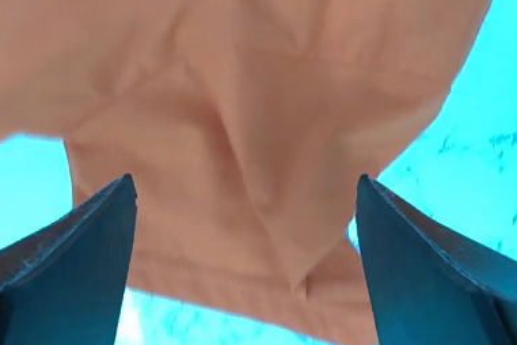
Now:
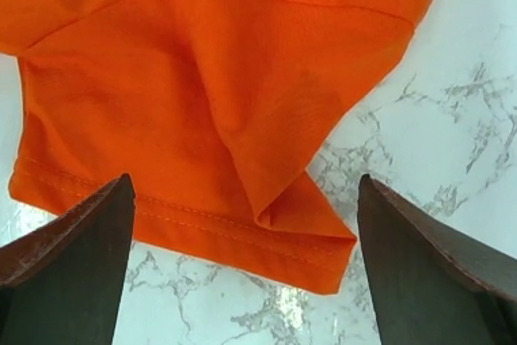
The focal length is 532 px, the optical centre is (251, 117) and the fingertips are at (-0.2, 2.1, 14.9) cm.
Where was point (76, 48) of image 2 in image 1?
[115, 127]
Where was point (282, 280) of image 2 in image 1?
[322, 336]
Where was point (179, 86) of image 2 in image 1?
[213, 159]
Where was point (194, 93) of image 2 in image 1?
[228, 164]
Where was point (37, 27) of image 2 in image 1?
[75, 112]
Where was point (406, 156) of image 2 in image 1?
[447, 211]
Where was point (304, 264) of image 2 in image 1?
[343, 324]
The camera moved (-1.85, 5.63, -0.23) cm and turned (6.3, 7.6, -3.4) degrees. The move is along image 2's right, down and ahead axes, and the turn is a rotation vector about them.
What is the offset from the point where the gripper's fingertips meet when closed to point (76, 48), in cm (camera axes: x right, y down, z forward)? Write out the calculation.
Same point in image 1: (115, 127)
Lens distortion: small
Without the rotation = (115, 127) rotated by (-6.3, -7.6, 3.4) degrees = (33, 177)
Disparity in y = 177 - 48 = 129 px
Pixels from centre = 177 - 117 = 60 px
Depth = (focal length * move down - pixels from centre * move ahead) / disparity = (532 * 5.63 - 60 * (-0.23)) / 129 = (2995.16 - (-13.8)) / 129 = 3008.96 / 129 = 23.3 cm
Right of the camera = (x - centre x) * depth / focal length = (76 - 251) * 23.3 / 532 = -7.7 cm
Down from the camera = (y - centre y) * depth / focal length = (48 - 117) * 23.3 / 532 = -3.0 cm
From the fingertips = (right, down, depth) - fingertips = (-7.7, -3.0, 23.3) - (-0.2, 2.1, 14.9) = (-7.5, -5.1, 8.4) cm
Between the fingers? no
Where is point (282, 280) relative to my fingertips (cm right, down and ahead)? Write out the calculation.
Same point in image 1: (322, 336)
Lens distortion: small
Without the rotation = (322, 336) rotated by (-6.3, -7.6, 3.4) degrees = (237, 408)
Disparity in y = 408 - 280 = 128 px
Pixels from centre = 408 - 117 = 291 px
Depth = (focal length * move down - pixels from centre * move ahead) / disparity = (532 * 5.63 - 291 * (-0.23)) / 128 = (2995.16 - (-66.93)) / 128 = 3062.09 / 128 = 23.9 cm
Right of the camera = (x - centre x) * depth / focal length = (282 - 251) * 23.9 / 532 = 1.4 cm
Down from the camera = (y - centre y) * depth / focal length = (280 - 117) * 23.9 / 532 = 7.3 cm
From the fingertips = (right, down, depth) - fingertips = (1.4, 7.3, 23.9) - (-0.2, 2.1, 14.9) = (1.6, 5.2, 9.0) cm
Between the fingers? no
